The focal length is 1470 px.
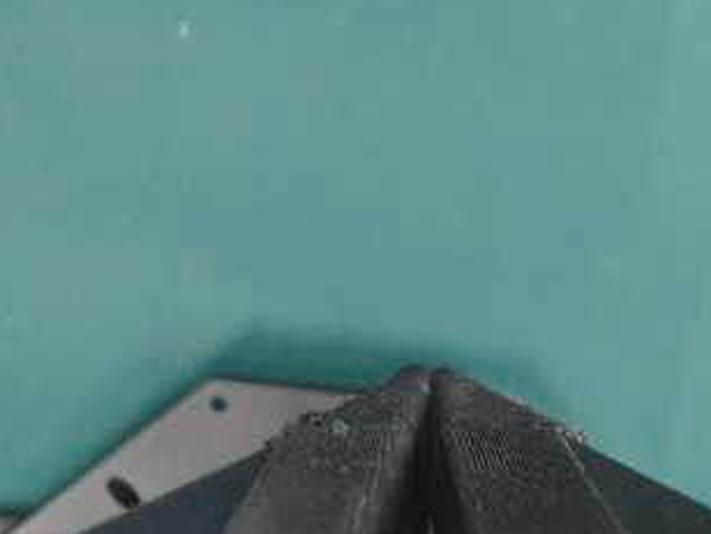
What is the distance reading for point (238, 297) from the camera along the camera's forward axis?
0.437 meters

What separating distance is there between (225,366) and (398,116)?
91 mm

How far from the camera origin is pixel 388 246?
0.433 meters

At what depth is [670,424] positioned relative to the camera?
446 mm

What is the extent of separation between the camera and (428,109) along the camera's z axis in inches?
16.63

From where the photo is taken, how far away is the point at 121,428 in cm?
44.7

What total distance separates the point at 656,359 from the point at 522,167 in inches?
2.85

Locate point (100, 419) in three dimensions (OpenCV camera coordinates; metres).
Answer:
(-0.077, 0.046, 0.446)

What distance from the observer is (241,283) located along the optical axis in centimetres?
43.6

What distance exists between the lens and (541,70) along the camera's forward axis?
0.419m

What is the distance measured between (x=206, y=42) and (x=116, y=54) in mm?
26

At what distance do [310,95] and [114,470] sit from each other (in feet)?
0.407

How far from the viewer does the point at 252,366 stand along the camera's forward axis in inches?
17.42

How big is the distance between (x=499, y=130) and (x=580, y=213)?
3.4cm

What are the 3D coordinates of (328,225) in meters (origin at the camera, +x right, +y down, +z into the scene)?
(-0.008, -0.012, 0.431)

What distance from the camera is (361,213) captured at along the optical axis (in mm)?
430

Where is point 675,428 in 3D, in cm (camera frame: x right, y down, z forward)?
(9.8, 5.0, 44.6)

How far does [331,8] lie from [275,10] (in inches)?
0.61
